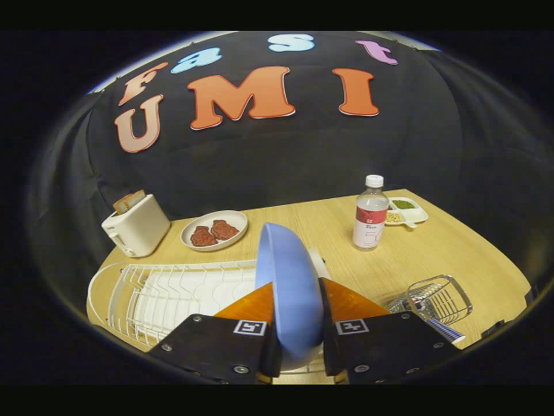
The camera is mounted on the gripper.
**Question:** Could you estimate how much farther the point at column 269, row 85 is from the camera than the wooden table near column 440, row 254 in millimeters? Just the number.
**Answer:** 180

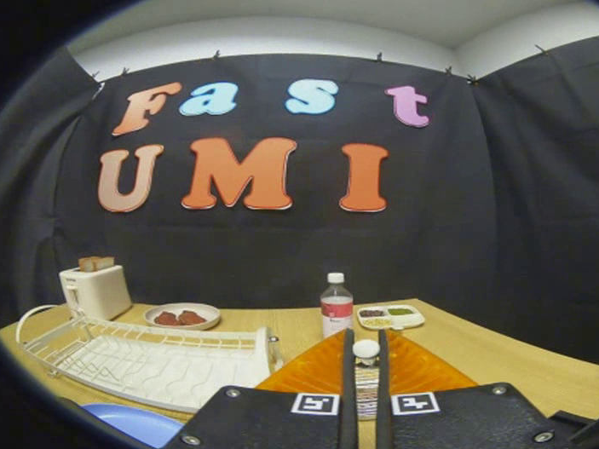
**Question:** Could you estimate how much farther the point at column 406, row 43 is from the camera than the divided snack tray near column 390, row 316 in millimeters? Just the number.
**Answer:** 581

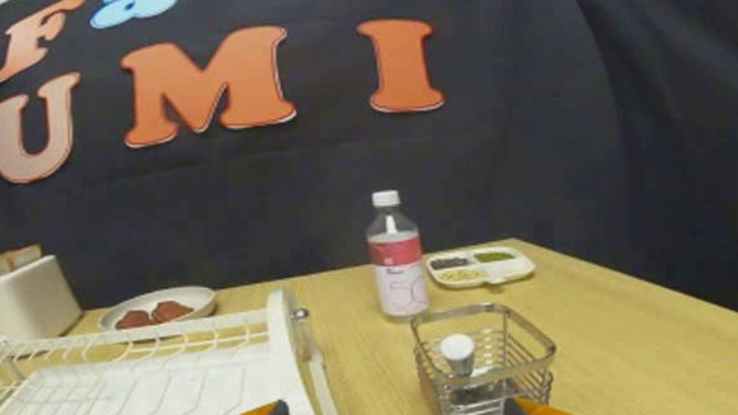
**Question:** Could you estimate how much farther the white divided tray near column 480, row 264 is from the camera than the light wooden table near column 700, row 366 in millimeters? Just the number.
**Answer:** 353

